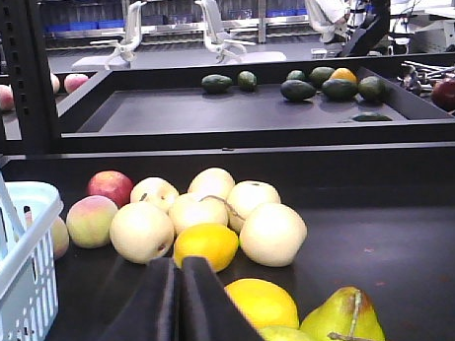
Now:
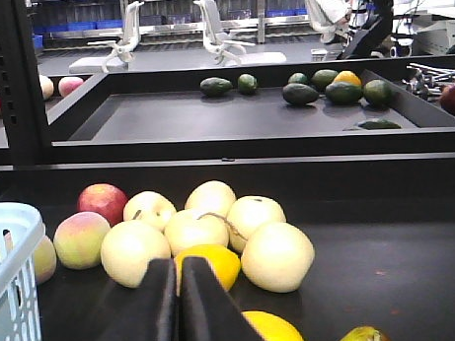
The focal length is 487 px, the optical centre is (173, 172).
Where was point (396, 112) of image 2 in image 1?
[389, 107]
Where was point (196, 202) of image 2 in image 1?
[198, 186]
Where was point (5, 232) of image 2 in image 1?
[25, 208]
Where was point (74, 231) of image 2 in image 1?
[85, 212]
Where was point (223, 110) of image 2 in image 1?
[224, 105]
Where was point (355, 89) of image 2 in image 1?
[351, 85]
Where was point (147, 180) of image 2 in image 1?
[152, 168]
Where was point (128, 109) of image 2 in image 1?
[133, 104]
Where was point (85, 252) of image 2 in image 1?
[95, 232]
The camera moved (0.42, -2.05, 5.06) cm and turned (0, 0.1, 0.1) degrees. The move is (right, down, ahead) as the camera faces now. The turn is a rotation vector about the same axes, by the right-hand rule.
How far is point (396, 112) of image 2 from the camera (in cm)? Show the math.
In image 1: (389, 107)
Lens distortion: small
With the camera's turn undone = (389, 107) rotated by (0, -0.1, -0.1) degrees = (388, 107)
Parallax in x = 388 - 396 = -8 px, too small to triangulate
Estimated depth ≈ 121.8 cm
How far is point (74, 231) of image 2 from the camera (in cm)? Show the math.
In image 1: (85, 212)
Lens distortion: small
With the camera's turn undone = (85, 212) rotated by (0, -0.1, -0.1) degrees = (84, 212)
Parallax in y = 212 - 231 = -19 px
Pixels from centre = 212 - 172 = 40 px
Depth = (focal length × move down - pixels from centre × move ahead) / parallax = (487 × (-2.05) - 40 × 5.06) / (-19) = (-998.35 - 202.4) / (-19) = -1200.75 / (-19) = 63.2 cm
